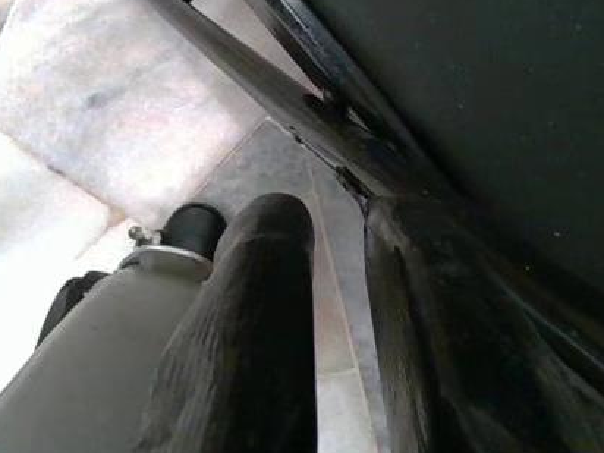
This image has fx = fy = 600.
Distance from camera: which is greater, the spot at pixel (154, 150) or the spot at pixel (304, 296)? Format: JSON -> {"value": "spot at pixel (154, 150)"}
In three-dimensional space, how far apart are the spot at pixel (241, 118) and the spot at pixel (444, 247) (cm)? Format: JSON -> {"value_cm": 57.5}
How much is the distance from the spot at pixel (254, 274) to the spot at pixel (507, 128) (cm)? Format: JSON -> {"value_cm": 19.1}
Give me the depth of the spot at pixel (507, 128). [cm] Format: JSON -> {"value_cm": 23.7}
